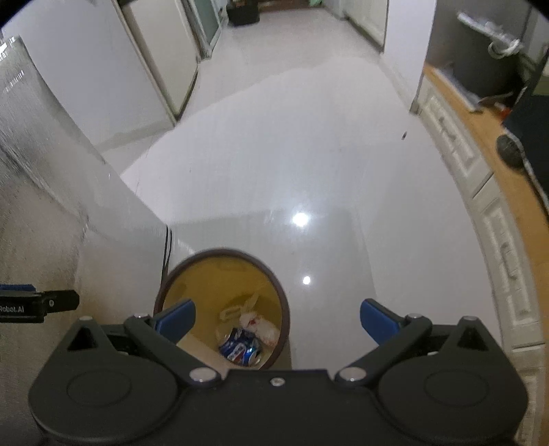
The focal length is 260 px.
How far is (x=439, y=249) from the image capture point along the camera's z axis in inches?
26.72

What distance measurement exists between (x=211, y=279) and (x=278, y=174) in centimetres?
46.2

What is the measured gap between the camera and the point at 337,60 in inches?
45.85

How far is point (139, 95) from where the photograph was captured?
84.4 cm

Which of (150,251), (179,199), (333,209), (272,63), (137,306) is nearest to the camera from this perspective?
(137,306)

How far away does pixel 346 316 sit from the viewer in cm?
64.1

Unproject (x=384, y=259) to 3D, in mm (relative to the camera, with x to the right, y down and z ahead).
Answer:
(296, 58, 692)

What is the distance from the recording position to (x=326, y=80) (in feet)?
3.513

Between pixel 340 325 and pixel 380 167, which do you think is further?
pixel 380 167

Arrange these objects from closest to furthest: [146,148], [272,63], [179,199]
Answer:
[179,199] → [146,148] → [272,63]

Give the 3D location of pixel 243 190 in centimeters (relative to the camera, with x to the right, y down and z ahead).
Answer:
(-12.5, -16.3, 84.3)

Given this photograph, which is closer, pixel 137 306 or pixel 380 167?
pixel 137 306

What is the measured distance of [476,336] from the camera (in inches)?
2.67

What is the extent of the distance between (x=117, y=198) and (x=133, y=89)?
64.6 cm

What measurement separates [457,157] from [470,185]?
0.114 meters

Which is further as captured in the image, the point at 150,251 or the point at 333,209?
the point at 333,209

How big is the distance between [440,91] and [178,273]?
987 millimetres

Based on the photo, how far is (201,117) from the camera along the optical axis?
1.048m

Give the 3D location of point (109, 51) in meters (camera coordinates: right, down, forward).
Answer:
(-0.655, -0.714, 0.609)

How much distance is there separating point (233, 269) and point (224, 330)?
0.764ft

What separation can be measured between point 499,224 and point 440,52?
26.01 inches

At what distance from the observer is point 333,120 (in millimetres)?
941

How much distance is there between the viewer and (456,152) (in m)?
0.700
